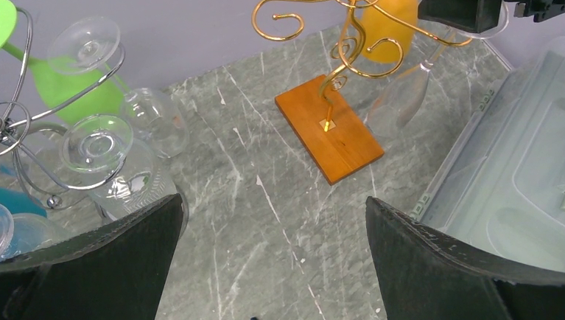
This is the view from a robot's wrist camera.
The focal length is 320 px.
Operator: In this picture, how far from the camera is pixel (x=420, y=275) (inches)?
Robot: 3.5 in
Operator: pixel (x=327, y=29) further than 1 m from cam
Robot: no
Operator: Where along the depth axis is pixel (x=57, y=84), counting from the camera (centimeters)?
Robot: 36.1 cm
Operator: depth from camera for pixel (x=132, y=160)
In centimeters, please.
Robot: 27.4 cm
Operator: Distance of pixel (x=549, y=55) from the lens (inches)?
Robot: 18.3 in
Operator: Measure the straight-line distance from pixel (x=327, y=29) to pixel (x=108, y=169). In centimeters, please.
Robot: 64.0 cm
